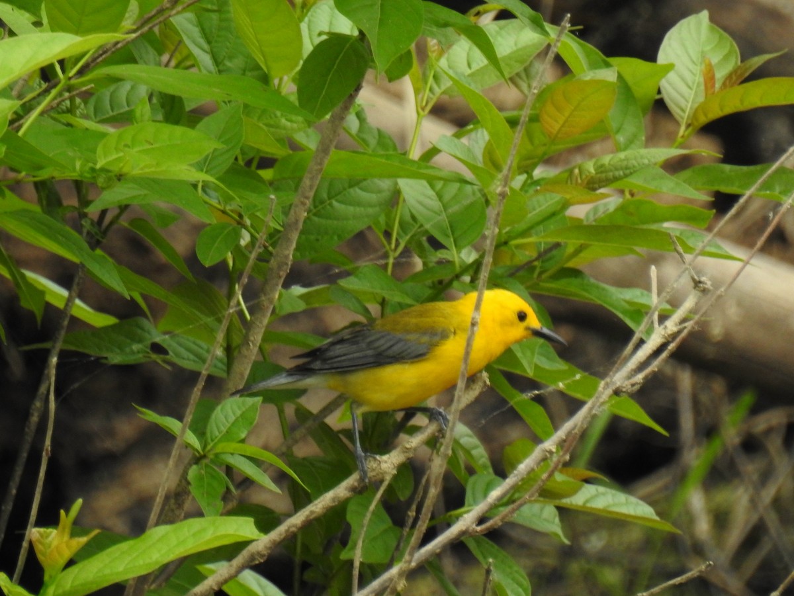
**Tell me the distance between the dry stick at pixel <286, 245> and the prothonotary warbler at pixel <410, 354>. I need it in centimeters.**
~15.8 cm

**need width of the prothonotary warbler at pixel <410, 354>
I need it in centimeters.**
~5.0 cm

**From this vantage point, how far off is the prothonotary warbler at pixel <410, 354>, in centimeters?**
~63.5 cm

**How much distance separates the camera from the dry stick at pixel <286, 245>, in centimeters?**
~48.9 cm

